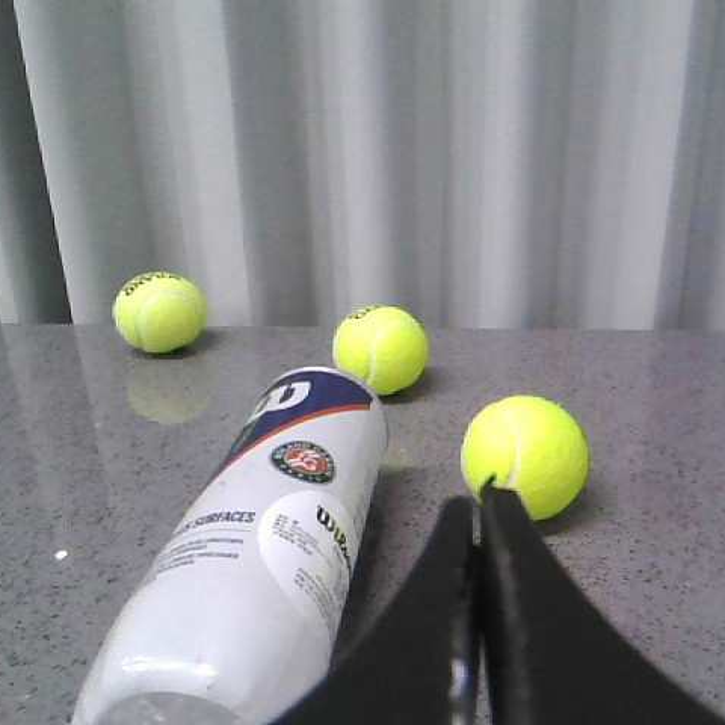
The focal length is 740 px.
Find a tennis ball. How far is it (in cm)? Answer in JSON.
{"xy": [526, 455], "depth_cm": 36.8}
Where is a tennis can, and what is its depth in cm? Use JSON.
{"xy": [248, 567], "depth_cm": 25.0}
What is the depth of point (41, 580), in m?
0.348
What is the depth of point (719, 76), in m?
0.636
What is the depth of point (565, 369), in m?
0.595
